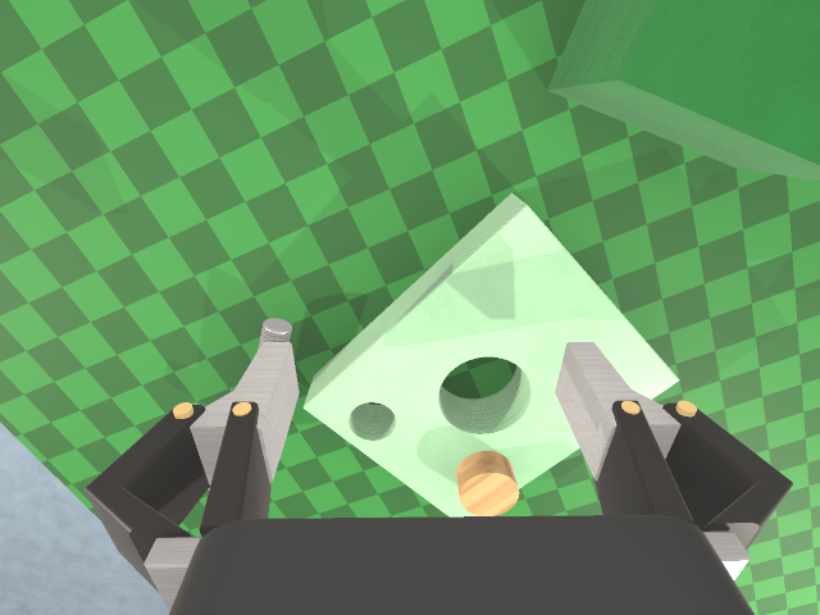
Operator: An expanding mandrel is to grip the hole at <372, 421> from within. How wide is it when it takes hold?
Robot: 2.0 centimeters
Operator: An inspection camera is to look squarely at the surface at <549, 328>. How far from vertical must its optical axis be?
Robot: 0 deg
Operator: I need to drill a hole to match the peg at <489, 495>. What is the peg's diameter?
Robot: 2.5 centimeters
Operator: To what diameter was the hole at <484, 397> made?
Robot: 3.8 centimeters
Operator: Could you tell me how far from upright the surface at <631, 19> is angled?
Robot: 0 deg
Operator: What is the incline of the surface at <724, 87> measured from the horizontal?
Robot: 0 deg
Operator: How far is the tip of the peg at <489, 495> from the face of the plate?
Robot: 1.2 centimeters
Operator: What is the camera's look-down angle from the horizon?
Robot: 66 deg
